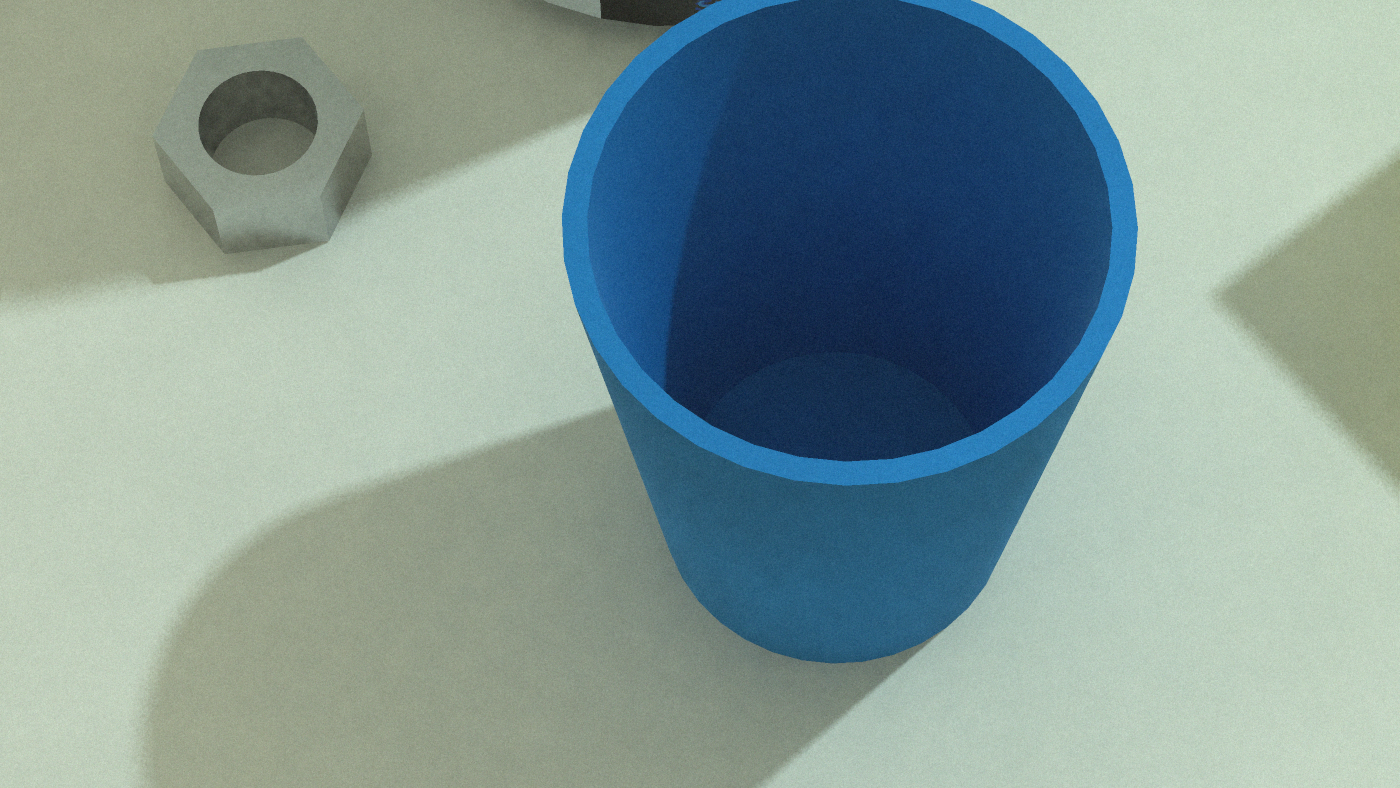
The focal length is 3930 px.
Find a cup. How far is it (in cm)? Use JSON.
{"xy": [846, 301], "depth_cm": 53.1}
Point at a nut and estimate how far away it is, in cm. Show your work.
Pixel: (246, 97)
Endpoints: (159, 158), (367, 132)
Span in pixels = √((367 − 159)² + (158 − 132)²) = 210 px
Real span ≈ 2.9 cm
Depth = focal length × real span / span in pixels = 3930 × 2.9 / 210 = 54.3 cm
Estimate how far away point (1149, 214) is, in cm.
55.4
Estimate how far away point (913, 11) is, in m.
0.475
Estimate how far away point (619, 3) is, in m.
0.557
